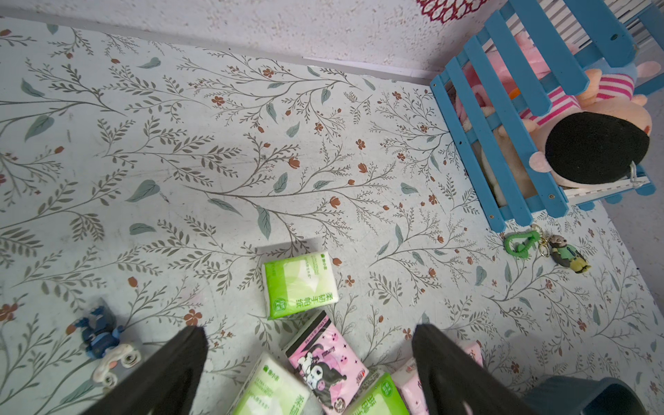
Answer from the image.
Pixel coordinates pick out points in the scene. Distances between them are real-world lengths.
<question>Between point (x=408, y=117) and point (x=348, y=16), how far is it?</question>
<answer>approx. 18.8 cm</answer>
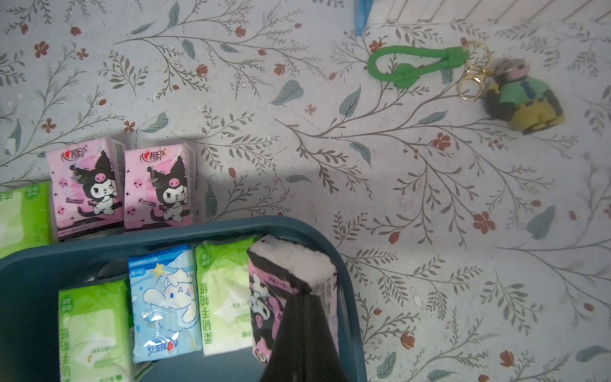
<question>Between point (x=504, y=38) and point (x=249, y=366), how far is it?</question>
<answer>approx. 36.7 cm</answer>
